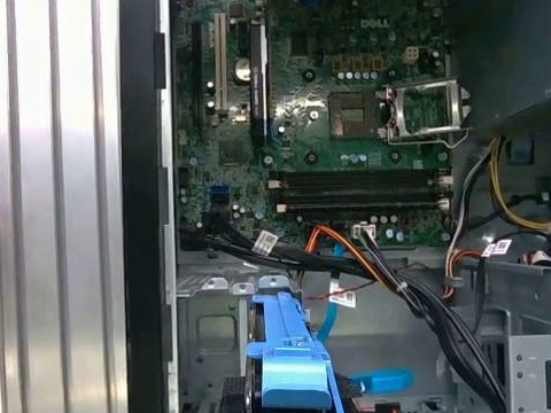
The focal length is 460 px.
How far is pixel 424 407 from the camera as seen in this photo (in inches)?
16.16

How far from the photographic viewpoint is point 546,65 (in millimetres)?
296

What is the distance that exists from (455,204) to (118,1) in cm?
32.2

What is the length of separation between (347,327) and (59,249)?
278mm

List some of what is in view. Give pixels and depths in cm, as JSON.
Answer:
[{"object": "motherboard", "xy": [328, 93], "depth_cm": 41.6}]

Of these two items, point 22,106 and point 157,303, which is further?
point 22,106

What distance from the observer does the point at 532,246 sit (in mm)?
396

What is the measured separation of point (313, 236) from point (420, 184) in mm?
112

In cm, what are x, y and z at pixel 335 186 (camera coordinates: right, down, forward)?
(5.2, -1.7, 40.1)

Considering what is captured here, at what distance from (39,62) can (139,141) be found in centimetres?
25.0

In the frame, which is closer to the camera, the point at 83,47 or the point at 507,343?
the point at 507,343

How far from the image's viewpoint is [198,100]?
403mm

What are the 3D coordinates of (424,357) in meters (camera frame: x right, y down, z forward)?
(0.139, 0.141, 0.425)

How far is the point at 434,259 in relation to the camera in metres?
0.419

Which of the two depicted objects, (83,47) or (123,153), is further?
(83,47)

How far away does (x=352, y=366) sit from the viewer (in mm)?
421

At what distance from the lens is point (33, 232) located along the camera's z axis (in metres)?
0.414

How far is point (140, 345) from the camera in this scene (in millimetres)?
241
